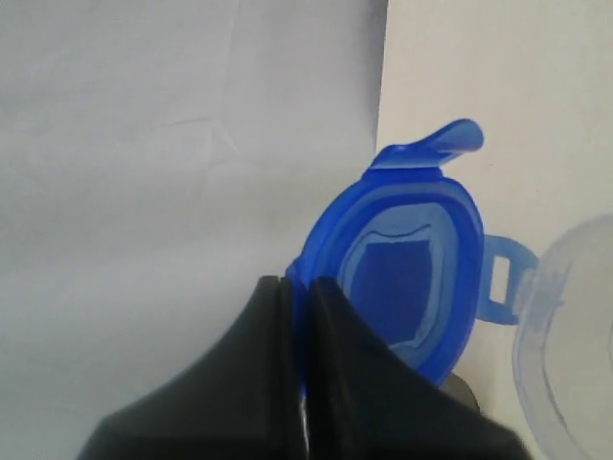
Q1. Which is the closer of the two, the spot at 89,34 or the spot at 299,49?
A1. the spot at 89,34

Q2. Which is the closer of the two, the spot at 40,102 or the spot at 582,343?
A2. the spot at 582,343

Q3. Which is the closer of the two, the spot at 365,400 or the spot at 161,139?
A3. the spot at 365,400

